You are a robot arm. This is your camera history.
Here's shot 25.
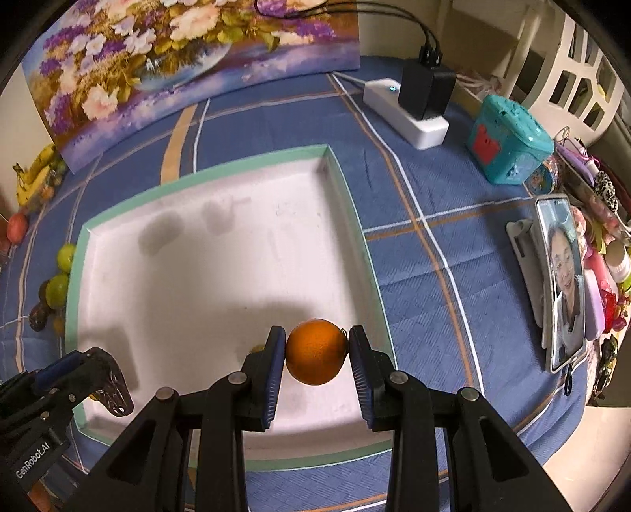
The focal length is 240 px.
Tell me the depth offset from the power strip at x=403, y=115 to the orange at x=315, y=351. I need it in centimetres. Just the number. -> -9.9
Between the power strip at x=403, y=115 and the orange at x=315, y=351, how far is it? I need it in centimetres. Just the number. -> 24.7
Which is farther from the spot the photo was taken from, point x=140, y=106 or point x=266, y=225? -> point x=140, y=106
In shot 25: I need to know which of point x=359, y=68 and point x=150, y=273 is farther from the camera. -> point x=359, y=68
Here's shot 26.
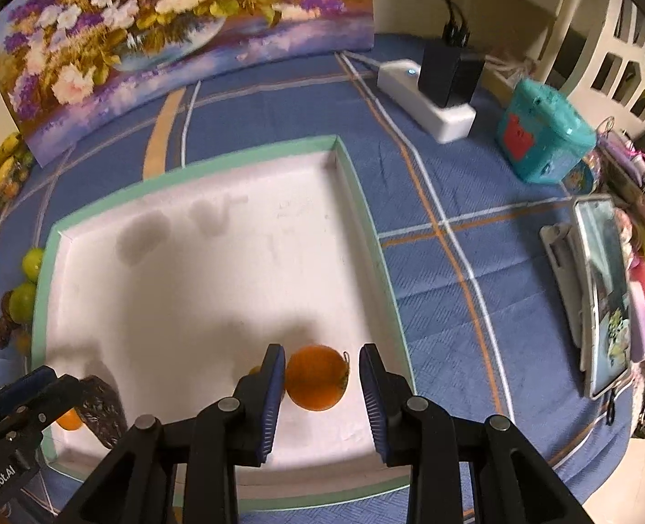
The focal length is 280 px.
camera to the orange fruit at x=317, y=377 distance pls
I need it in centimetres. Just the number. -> 10.9
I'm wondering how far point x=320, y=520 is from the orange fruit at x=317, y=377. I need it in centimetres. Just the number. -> 10.9
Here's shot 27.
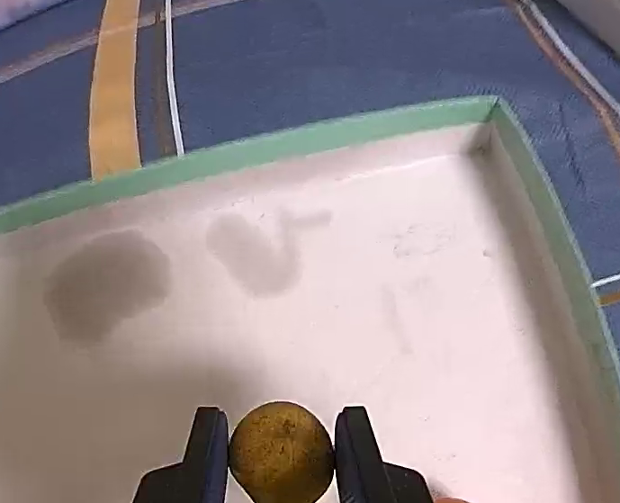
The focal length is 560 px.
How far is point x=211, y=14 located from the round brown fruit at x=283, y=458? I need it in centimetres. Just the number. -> 26.2
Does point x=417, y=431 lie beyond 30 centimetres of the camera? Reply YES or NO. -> NO
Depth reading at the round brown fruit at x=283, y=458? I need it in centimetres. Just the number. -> 10.9
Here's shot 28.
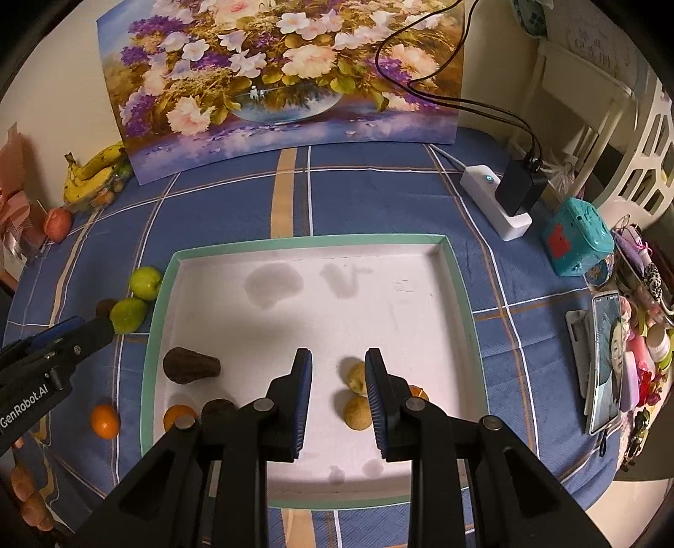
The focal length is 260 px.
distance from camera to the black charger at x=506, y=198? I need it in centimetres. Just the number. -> 24.8
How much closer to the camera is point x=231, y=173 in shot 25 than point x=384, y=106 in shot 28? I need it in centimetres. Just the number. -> 12.3
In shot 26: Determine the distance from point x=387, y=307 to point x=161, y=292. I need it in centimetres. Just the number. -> 15.5
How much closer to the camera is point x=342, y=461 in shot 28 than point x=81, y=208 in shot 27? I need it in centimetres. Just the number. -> 4.8
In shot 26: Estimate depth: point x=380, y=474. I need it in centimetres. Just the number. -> 12.3
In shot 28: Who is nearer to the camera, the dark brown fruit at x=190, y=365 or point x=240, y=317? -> dark brown fruit at x=190, y=365
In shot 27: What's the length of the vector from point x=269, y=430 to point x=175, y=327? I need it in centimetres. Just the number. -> 10.2
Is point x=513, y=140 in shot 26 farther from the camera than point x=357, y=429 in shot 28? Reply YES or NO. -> YES
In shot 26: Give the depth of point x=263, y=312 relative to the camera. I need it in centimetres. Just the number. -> 17.1
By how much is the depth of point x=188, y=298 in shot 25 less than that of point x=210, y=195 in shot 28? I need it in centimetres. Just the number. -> 14.1
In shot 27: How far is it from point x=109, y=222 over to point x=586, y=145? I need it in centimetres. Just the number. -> 21.0
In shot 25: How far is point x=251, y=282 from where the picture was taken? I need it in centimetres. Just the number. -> 17.6
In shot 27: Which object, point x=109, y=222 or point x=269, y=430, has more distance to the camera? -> point x=109, y=222
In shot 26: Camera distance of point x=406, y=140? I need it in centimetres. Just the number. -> 22.6
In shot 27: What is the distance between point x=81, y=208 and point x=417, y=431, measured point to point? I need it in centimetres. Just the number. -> 16.1
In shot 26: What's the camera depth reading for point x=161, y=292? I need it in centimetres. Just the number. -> 17.9
